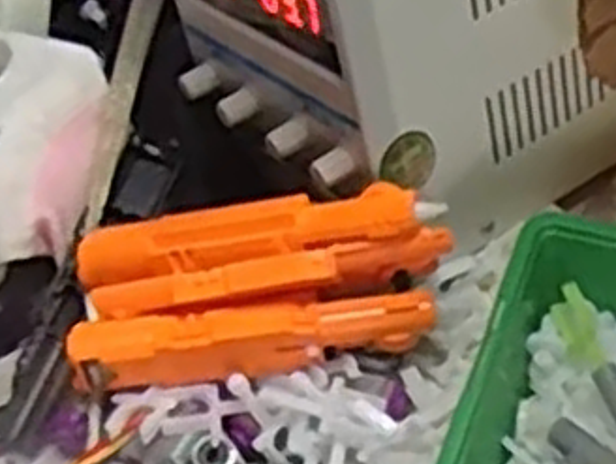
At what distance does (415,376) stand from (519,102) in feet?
0.35

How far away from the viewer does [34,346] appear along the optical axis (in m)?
0.46

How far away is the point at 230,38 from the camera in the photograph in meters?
0.50

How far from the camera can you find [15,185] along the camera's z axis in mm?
471

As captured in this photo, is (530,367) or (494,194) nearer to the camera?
(530,367)

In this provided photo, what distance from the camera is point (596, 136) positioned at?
1.568ft

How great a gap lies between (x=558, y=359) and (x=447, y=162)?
3.33 inches

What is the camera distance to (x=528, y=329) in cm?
41.3

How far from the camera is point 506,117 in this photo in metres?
0.46

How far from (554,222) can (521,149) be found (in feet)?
0.20

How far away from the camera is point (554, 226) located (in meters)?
0.41

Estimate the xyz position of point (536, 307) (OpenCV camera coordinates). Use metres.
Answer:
(0.075, 0.025, 0.414)

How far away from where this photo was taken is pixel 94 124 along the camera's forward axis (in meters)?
0.50

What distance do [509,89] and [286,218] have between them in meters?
0.10

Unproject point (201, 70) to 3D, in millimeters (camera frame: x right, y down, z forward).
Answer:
(-41, -63, 507)

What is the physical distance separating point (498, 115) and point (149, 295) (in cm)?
13.8

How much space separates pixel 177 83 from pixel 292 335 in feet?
0.43

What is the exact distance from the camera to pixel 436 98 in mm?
436

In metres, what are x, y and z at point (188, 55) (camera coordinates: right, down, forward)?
(-0.046, -0.070, 0.513)
